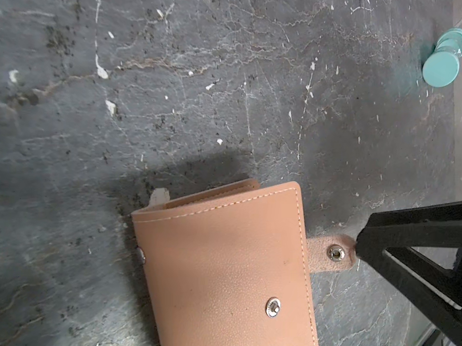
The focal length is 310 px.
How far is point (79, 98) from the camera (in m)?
0.115
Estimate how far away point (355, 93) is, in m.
0.282
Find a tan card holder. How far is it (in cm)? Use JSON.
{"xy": [222, 242], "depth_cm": 13.0}
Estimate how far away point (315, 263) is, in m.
0.194
